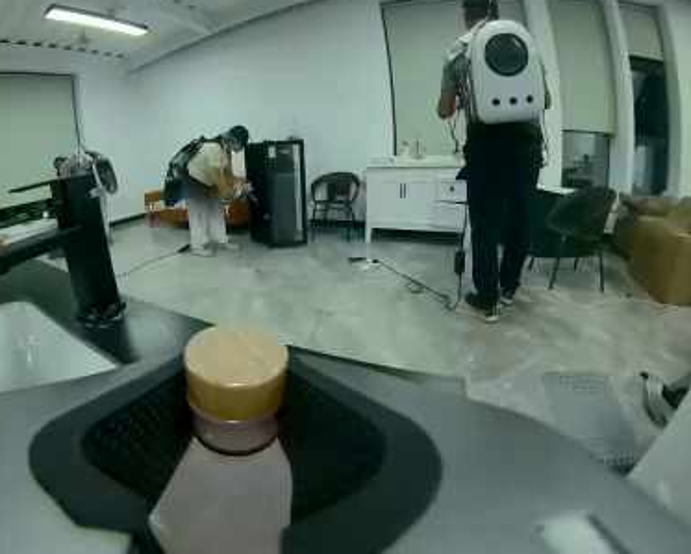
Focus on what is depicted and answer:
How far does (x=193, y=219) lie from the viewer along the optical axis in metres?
2.34

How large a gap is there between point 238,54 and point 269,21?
1.928 feet

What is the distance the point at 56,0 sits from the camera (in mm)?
868

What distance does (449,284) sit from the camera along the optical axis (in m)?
2.04

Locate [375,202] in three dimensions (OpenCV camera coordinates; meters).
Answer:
(0.298, -0.687, 2.677)

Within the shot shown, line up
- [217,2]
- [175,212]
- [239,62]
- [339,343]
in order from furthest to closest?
1. [175,212]
2. [239,62]
3. [217,2]
4. [339,343]

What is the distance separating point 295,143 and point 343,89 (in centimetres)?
101.6

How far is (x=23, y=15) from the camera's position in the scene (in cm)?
74.8

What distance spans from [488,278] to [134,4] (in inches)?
147.01

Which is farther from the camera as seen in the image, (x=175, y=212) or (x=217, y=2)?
(x=175, y=212)

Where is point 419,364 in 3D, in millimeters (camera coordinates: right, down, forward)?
(342, 392, 1334)

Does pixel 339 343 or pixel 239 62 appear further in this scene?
pixel 239 62

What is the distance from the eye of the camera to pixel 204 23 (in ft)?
7.28

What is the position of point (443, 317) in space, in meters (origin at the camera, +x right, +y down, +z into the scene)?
(0.559, 0.235, 1.679)

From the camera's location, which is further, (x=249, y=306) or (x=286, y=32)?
(x=286, y=32)

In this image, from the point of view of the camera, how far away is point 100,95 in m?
2.50

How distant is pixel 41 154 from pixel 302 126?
12.017 feet

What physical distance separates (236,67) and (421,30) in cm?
225.6

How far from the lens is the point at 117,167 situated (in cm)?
314.7

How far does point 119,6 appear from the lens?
141.6 cm

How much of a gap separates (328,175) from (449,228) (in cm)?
136.2

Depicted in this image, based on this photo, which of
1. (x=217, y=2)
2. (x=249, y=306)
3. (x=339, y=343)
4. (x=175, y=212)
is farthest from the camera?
(x=175, y=212)

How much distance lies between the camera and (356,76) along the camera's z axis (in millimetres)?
2657
